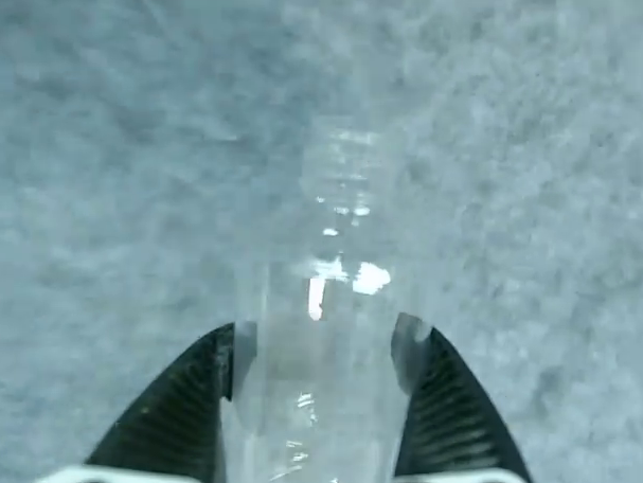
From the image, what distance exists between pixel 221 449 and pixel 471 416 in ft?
0.151

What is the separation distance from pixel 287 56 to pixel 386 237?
5.8 centimetres

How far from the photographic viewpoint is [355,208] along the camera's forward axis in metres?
0.142

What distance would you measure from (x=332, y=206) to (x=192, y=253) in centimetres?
4.5

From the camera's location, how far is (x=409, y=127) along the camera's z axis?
13.4 cm

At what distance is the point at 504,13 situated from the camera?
0.125 metres

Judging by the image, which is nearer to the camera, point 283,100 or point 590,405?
point 283,100

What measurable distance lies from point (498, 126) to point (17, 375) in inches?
6.81

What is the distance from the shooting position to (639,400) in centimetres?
16.3

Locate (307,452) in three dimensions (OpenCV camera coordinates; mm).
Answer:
(-4, 69, 157)

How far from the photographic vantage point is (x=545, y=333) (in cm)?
15.5

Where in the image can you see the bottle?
(325, 276)

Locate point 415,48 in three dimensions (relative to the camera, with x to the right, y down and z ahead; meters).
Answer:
(0.025, -0.052, 0.128)

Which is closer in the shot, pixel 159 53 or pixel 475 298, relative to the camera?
pixel 159 53

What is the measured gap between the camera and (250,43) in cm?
12.7

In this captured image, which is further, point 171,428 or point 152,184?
point 152,184

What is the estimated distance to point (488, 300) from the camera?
0.151 metres

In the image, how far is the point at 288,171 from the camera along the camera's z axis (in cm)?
13.8
